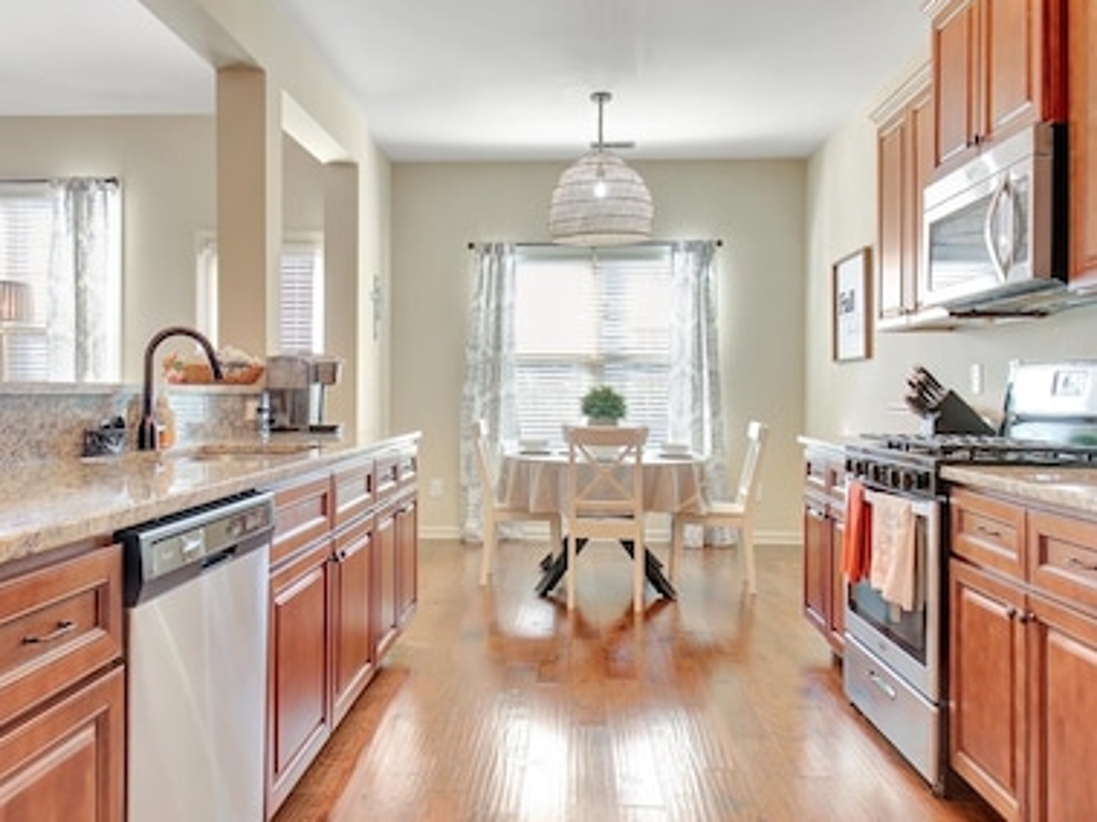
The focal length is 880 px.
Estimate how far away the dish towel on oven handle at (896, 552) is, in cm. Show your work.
Opposite edges: (896, 496), (893, 605)
Physical size: about 31.5 cm
Size in the image = sqrt((896 - 893)^2 + (605 - 496)^2) = 109 px
Depth = focal length * physical size / size in the image = 880 * 31.5 / 109 = 254.3 cm
